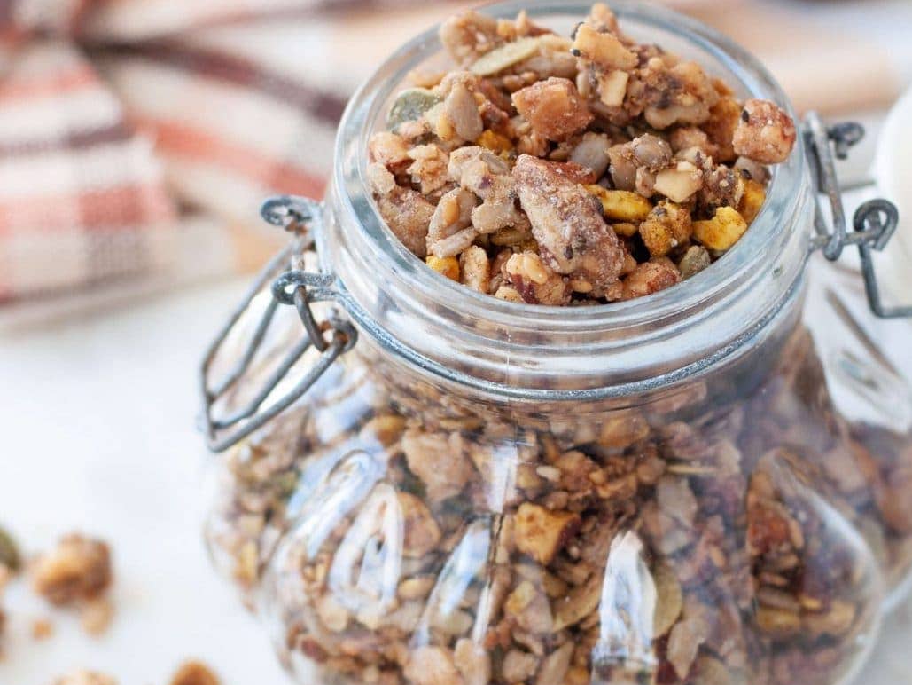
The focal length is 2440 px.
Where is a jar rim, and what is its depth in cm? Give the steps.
Location: (580, 320)
Edge pixels: (340, 234), (806, 229)
Size in the image = √((806 − 340)² + (234 − 229)²) = 466 px
Real size ≈ 6.7 cm
Depth = focal length × real size / size in the image = 2440 × 6.7 / 466 = 35.1 cm
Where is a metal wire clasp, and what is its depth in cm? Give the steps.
Location: (313, 334)
Edge pixels: (226, 449), (315, 205)
Size in the image = √((315 − 226)² + (449 − 205)²) = 260 px
Real size ≈ 4.0 cm
Depth = focal length × real size / size in the image = 2440 × 4.0 / 260 = 37.5 cm
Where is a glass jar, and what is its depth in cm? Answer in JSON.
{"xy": [565, 477], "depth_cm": 35.6}
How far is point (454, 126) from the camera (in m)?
0.357
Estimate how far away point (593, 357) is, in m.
0.340
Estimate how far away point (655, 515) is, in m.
0.363
